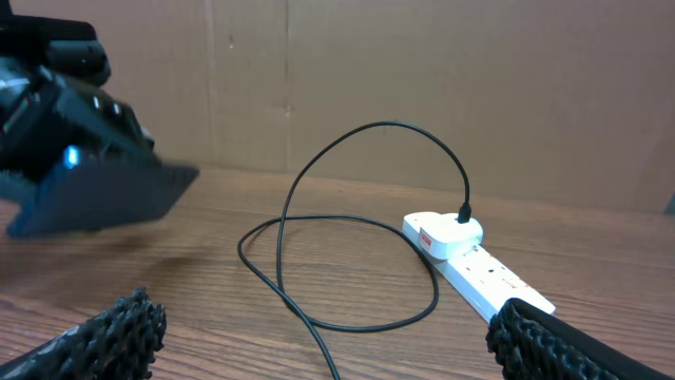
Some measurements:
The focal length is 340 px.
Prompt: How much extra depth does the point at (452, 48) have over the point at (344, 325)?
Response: 20.2 centimetres

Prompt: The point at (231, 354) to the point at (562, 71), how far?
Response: 58.7 centimetres

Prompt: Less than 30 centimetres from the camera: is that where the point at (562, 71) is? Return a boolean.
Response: False

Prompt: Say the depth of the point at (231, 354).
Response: 29.4 centimetres

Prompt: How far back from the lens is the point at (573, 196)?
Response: 59.0 centimetres

